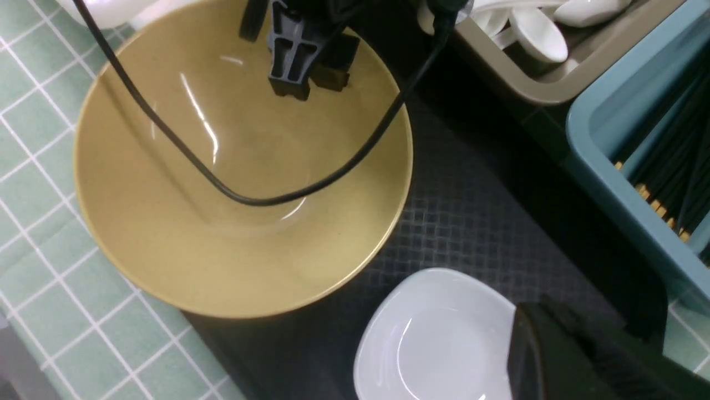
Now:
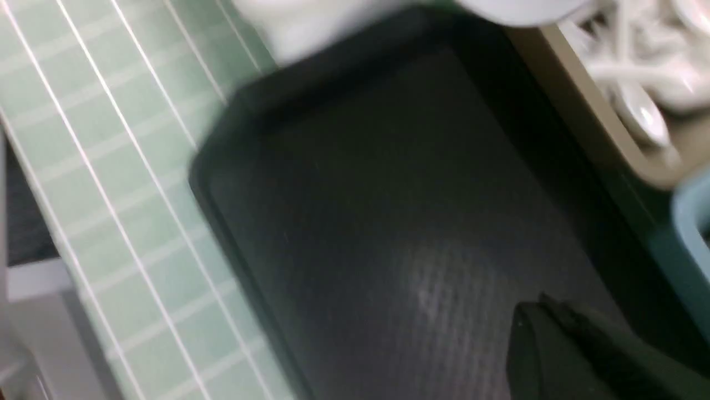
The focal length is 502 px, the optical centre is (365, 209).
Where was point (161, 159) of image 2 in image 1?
[62, 172]
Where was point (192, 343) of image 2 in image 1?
[122, 345]
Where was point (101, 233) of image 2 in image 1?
[17, 255]
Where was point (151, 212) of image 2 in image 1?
[61, 226]
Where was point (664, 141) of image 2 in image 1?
[562, 58]
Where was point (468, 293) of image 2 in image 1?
[391, 248]
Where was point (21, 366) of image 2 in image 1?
out of view
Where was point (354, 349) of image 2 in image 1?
[284, 322]
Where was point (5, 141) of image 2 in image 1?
out of view
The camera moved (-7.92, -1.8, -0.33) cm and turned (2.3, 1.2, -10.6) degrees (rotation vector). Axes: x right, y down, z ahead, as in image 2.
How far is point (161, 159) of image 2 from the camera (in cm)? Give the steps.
Match in image 1: (62, 172)
Lens distortion: small
Corrected for the turn = (62, 172) rotated by (-2.3, -1.2, 10.6) degrees = (59, 135)
Parallax in x = 59 - 161 = -102 px
Pixels from centre = 59 - 365 = -306 px
Depth = (focal length * move right - pixels from centre * move ahead) / parallax = (502 * (-7.92) - (-306) * (-0.33)) / (-102) = (-3975.84 - 100.98) / (-102) = -4076.82 / (-102) = 40.0 cm
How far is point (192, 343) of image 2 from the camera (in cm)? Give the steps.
Match in image 1: (122, 345)
Lens distortion: small
Corrected for the turn = (122, 345) rotated by (-2.3, -1.2, 10.6) degrees = (83, 319)
Parallax in x = 83 - 192 = -109 px
Pixels from centre = 83 - 365 = -282 px
Depth = (focal length * move right - pixels from centre * move ahead) / parallax = (502 * (-7.92) - (-282) * (-0.33)) / (-109) = (-3975.84 - 93.06) / (-109) = -4068.9 / (-109) = 37.3 cm
